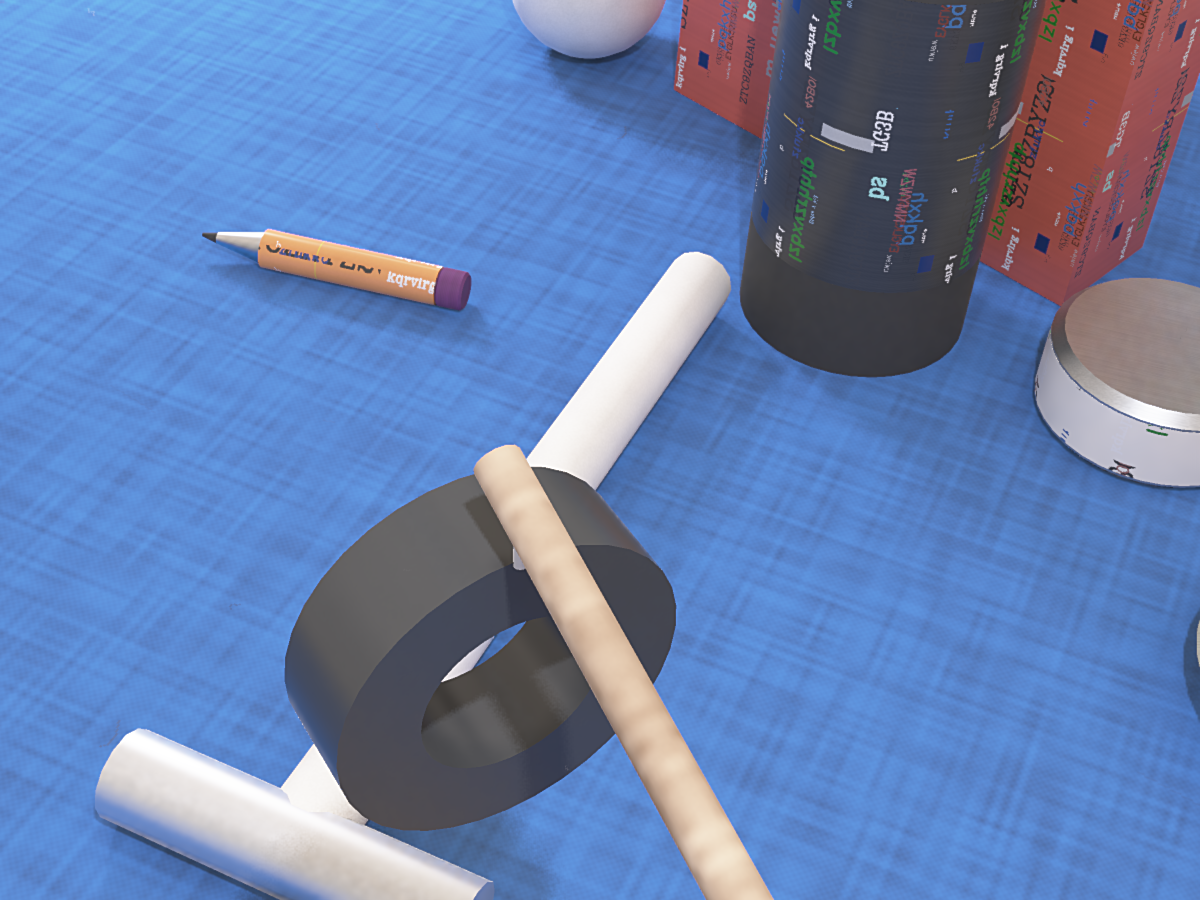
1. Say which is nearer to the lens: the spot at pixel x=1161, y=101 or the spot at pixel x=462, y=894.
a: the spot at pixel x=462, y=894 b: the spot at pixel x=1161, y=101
a: the spot at pixel x=462, y=894
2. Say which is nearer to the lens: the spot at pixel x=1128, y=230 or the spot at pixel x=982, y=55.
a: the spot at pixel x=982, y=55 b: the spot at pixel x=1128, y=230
a: the spot at pixel x=982, y=55
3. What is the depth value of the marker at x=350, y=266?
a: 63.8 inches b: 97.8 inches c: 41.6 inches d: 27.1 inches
d: 27.1 inches
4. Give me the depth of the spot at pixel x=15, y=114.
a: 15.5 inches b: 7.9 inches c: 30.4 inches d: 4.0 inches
c: 30.4 inches
